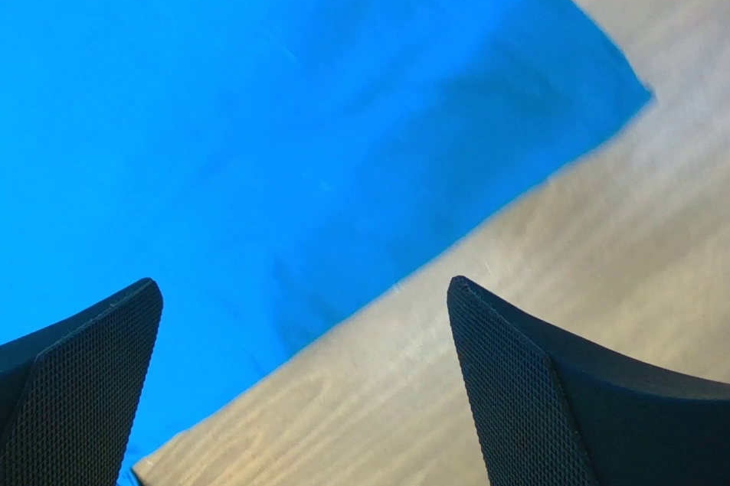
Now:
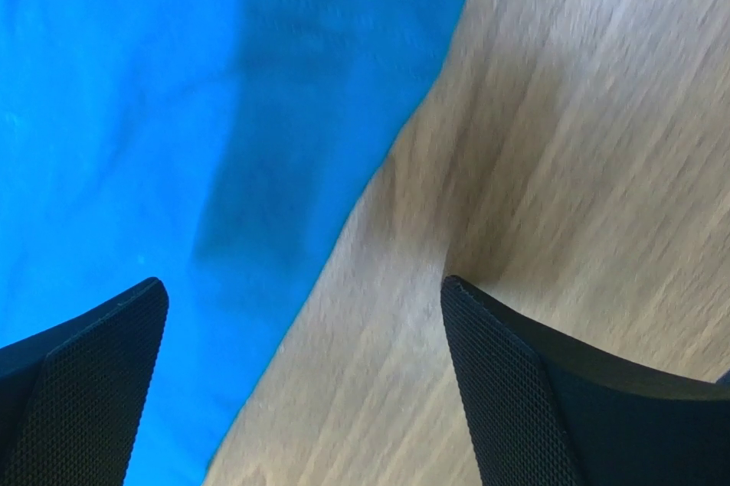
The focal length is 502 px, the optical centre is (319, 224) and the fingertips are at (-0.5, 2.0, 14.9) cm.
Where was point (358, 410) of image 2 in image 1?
[428, 355]
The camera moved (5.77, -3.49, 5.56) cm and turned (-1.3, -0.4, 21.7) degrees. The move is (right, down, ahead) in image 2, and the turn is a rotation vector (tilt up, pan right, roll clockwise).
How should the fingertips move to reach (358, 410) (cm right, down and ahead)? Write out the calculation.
In image 1: (428, 355)
Lens distortion: small
Without the rotation = (428, 355) rotated by (1.3, 0.4, -21.7) degrees = (470, 293)
Parallax in y = 293 - 410 = -117 px
Pixels from centre = 293 - 224 = 69 px
Depth = (focal length * move down - pixels from centre * move ahead) / parallax = (502 * (-3.49) - 69 * 5.56) / (-117) = (-1751.98 - 383.64) / (-117) = -2135.62 / (-117) = 18.3 cm
Right of the camera = (x - centre x) * depth / focal length = (358 - 319) * 18.3 / 502 = 1.4 cm
Down from the camera = (y - centre y) * depth / focal length = (410 - 224) * 18.3 / 502 = 6.8 cm
From the fingertips = (right, down, depth) - fingertips = (1.4, 6.8, 18.3) - (-0.5, 2.0, 14.9) = (1.9, 4.8, 3.4) cm
If I closed now, would that point be between the fingertips? no
